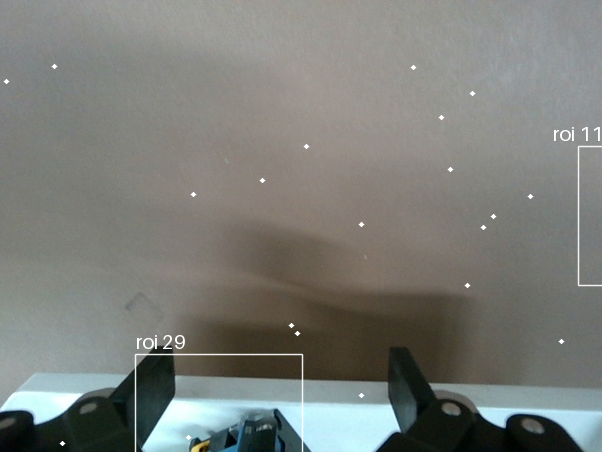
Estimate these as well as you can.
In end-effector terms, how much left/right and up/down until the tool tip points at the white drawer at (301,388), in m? Move 0.009 m right and 0.014 m down to align with the white drawer at (301,388).
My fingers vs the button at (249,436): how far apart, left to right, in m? It's 0.015 m left.
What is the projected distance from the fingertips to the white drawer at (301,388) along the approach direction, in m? 0.007 m or so.
